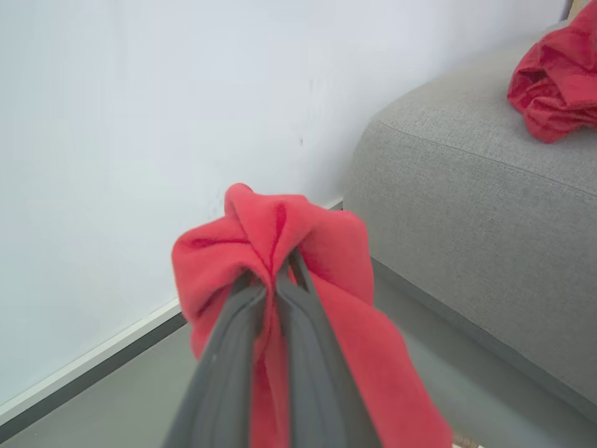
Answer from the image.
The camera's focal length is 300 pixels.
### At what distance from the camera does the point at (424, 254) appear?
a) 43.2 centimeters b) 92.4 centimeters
a) 43.2 centimeters

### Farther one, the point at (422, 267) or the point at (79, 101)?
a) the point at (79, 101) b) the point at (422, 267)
b) the point at (422, 267)

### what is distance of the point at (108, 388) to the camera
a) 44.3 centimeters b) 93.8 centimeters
a) 44.3 centimeters

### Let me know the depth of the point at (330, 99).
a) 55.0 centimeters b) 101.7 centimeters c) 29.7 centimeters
a) 55.0 centimeters

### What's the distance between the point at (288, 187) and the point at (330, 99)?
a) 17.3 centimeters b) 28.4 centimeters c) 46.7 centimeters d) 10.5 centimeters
a) 17.3 centimeters

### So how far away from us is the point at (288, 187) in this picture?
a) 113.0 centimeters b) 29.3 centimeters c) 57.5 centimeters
c) 57.5 centimeters

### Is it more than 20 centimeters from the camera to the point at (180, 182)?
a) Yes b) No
a) Yes

